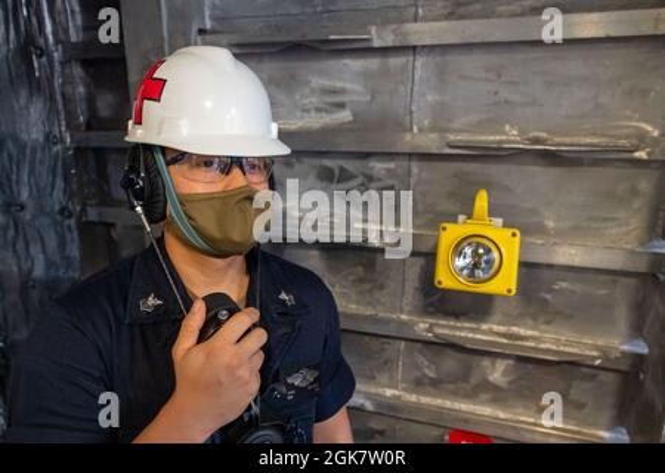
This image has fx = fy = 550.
Q1. The black headset located at (149, 184) length (centimeters)? Tell me briefly.
A1. Somewhere around 24.8 centimetres.

Q2. The safety glasses located at (219, 167) length (centimeters)? Tell me briefly.
A2. Somewhere around 17.3 centimetres.

Q3. Does the white hard hat located at (204, 107) fit in 50 centimetres of space side to side?
A3. Yes.

Q4. What's the z-distance of the black headset located at (149, 184) from the camera (centimeters)? Answer in a sentence.
A4. That's 89.1 centimetres.

Q5. What's the z-distance of the safety glasses located at (219, 167) from the camera (centimeters)? Tell me briefly.
A5. 91.0 centimetres or so.

